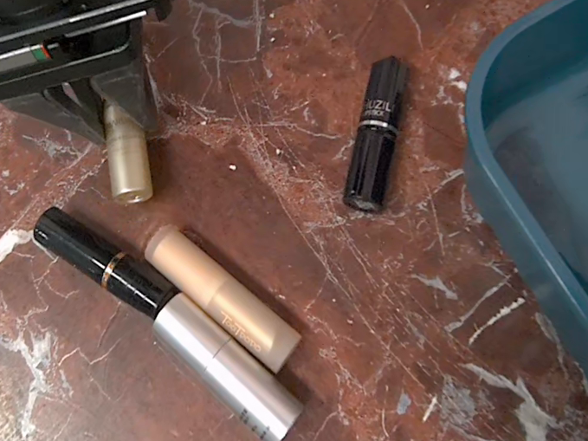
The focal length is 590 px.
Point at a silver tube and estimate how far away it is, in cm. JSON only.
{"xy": [184, 330], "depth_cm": 26.8}
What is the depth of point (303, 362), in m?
0.276
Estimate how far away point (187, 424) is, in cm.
27.4
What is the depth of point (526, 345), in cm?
26.4
